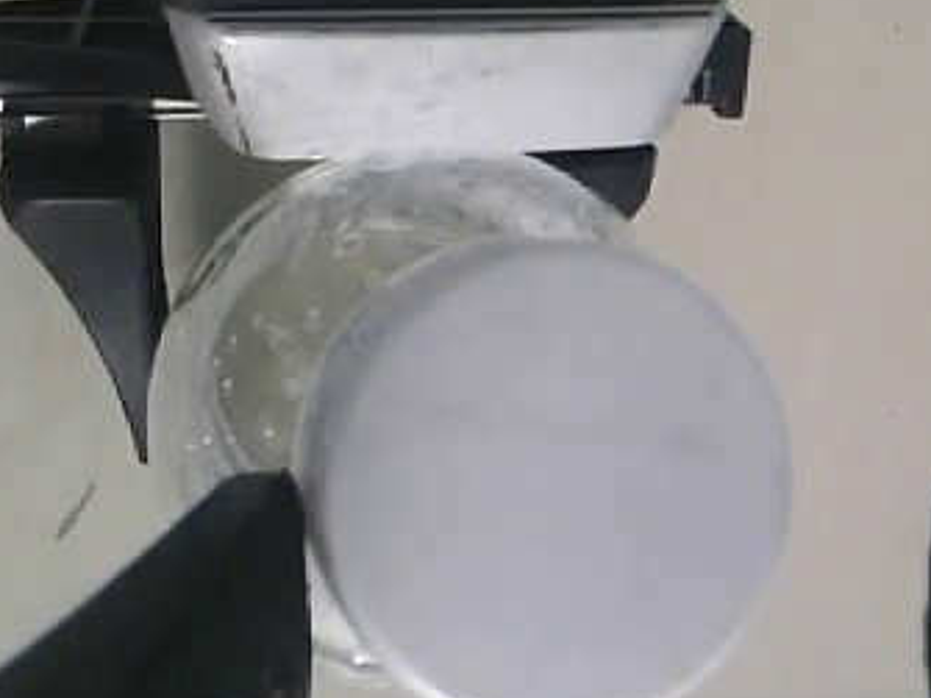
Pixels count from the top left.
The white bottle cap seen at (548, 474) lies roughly 1.8 cm from the fingertips.
